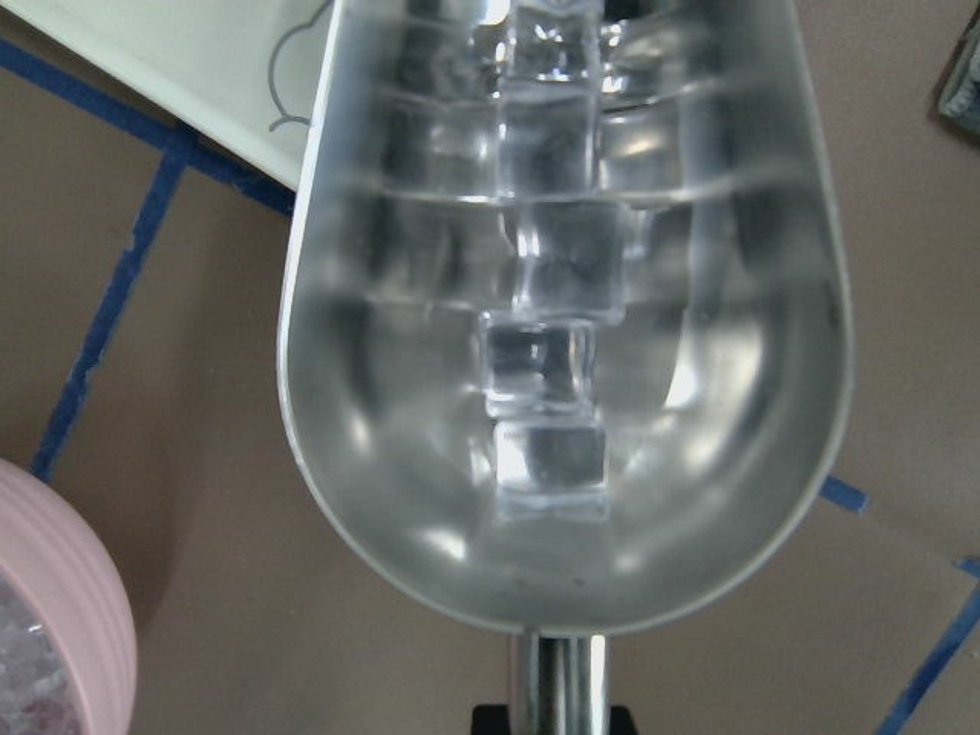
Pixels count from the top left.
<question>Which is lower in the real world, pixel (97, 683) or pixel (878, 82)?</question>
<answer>Pixel (878, 82) is lower.</answer>
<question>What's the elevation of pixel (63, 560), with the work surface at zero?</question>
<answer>It's 73 mm up.</answer>
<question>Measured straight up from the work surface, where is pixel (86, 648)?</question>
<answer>Its height is 85 mm.</answer>
